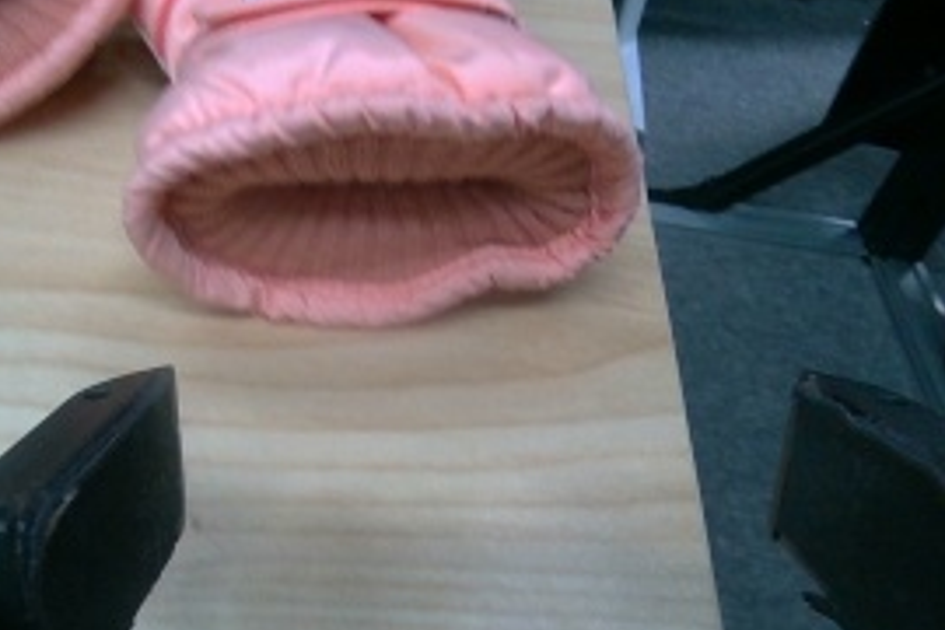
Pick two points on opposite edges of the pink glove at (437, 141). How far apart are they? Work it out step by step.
Real size ≈ 8.9 cm
Edge pixels: (141, 141), (631, 141)
Size in pixels = 631 - 141 = 490 px
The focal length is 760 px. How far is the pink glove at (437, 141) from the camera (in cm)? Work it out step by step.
Distance = focal length · real size / size in pixels = 760 · 8.9 / 490 = 13.8 cm
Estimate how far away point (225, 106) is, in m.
0.129
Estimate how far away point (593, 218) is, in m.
0.158
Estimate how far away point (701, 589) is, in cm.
13.1
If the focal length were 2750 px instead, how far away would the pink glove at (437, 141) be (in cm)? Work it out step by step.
Distance = focal length · real size / size in pixels = 2750 · 8.9 / 490 = 49.9 cm
